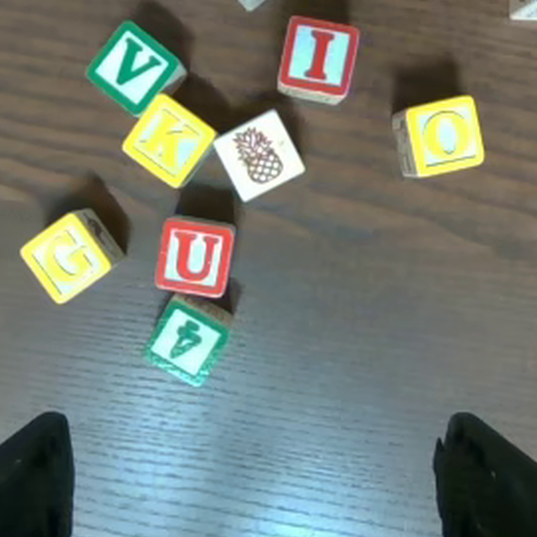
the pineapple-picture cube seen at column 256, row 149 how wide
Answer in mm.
30 millimeters
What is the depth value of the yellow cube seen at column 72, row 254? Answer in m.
0.279 meters
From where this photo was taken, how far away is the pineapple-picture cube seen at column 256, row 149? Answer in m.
0.274 meters
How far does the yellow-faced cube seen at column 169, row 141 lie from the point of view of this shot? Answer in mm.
275 millimeters
